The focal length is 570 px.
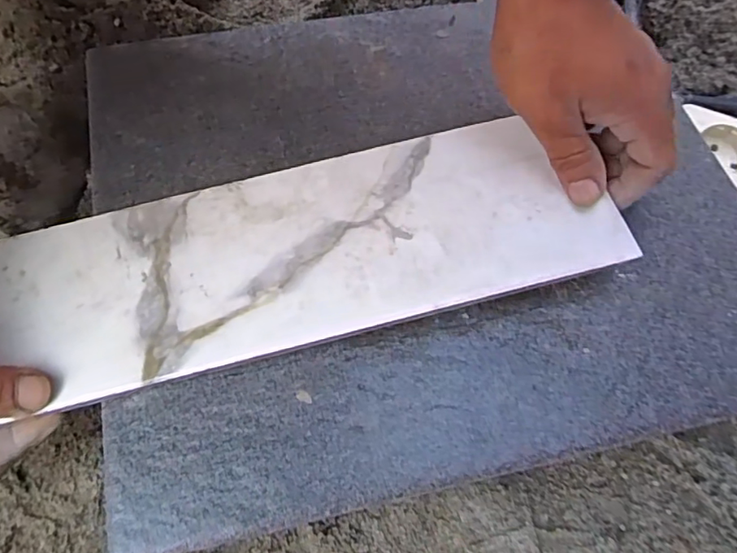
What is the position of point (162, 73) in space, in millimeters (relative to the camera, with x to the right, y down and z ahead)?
(-146, -143, 395)

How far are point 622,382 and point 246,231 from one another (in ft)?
0.72

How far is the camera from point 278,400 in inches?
11.59

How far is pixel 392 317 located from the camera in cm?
30.2

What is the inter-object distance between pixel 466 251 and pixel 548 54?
105 mm

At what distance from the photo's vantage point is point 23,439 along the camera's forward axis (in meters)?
0.28

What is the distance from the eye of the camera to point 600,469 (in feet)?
1.17

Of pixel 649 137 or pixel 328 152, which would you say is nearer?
pixel 649 137

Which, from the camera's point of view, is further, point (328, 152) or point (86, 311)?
point (328, 152)

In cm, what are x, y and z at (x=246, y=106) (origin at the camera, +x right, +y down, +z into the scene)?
(-8.3, -11.5, 38.3)

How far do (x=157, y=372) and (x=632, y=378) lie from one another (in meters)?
0.25

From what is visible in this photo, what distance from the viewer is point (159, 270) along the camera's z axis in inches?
12.26

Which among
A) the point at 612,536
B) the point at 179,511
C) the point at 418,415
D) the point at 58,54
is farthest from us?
the point at 58,54

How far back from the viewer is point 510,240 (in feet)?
1.04

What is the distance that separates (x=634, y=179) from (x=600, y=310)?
0.07 m

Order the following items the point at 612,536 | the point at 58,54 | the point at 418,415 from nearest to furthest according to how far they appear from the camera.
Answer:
the point at 418,415
the point at 612,536
the point at 58,54

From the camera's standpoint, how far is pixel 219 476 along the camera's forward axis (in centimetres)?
27.6

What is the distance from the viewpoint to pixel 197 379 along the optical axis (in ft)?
0.97

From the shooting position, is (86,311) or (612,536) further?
(612,536)

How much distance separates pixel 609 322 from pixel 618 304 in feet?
0.04

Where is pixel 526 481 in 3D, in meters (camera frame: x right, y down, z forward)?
(0.096, 0.124, 0.352)

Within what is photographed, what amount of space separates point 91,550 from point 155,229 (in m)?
0.18

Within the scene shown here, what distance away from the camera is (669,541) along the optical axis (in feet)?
1.06
